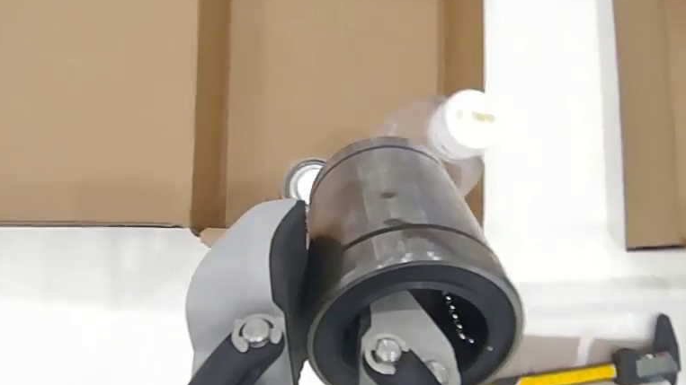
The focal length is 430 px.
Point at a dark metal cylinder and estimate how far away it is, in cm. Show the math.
Position in the image: (391, 223)
Edges: (309, 274), (493, 255)
Apparent span = √((493 - 309)² + (274 - 255)²) = 185 px
Actual span ≈ 4.8 cm
Depth = focal length × actual span / apparent span = 430 × 4.8 / 185 = 11.2 cm
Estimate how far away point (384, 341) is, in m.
0.094
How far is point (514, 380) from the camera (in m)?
0.385
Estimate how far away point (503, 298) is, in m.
0.107
